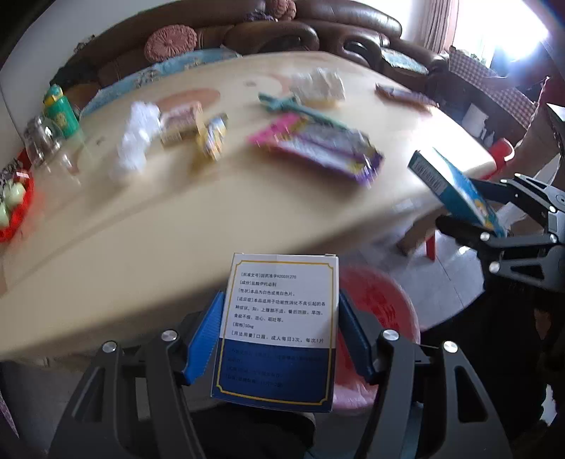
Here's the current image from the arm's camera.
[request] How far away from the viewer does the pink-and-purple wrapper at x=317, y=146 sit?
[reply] 24.9cm.
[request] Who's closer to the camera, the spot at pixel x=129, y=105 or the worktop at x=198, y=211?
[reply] The worktop at x=198, y=211.
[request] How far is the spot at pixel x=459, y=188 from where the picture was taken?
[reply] 11.8cm.
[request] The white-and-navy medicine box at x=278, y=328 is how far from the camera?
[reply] 10.0cm.
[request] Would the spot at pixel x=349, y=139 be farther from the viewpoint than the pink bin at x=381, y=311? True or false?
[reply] False.
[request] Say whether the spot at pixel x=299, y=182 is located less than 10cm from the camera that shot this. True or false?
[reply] False.
